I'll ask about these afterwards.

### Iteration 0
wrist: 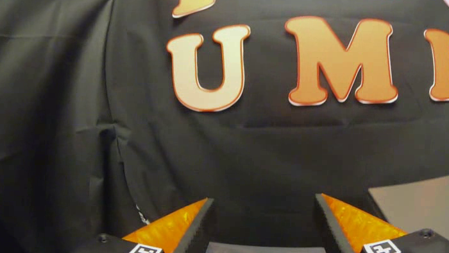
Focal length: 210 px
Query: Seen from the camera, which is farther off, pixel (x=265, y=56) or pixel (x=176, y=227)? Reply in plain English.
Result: Pixel (x=265, y=56), by depth.

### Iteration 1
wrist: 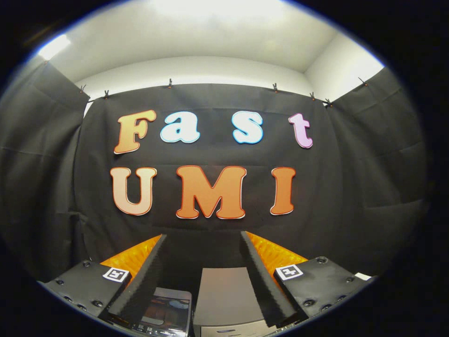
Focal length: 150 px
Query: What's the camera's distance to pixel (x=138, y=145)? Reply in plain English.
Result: It's about 858 mm away.
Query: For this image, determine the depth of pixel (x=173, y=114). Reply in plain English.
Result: I'd say 965 mm.
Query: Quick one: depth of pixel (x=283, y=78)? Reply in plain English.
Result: 1338 mm, roughly.
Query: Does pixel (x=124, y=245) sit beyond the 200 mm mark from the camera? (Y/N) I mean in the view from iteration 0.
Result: N.
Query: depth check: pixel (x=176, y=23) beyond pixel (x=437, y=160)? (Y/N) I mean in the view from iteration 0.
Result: Y.
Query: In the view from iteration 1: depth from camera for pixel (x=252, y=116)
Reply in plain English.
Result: Looks like 1019 mm.
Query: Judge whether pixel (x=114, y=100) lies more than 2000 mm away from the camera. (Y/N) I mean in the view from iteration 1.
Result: N.
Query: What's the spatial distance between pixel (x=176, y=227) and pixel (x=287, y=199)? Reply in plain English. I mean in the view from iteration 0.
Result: Around 659 mm, point to point.
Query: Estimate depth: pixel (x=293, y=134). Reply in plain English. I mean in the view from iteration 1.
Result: Maybe 1004 mm.
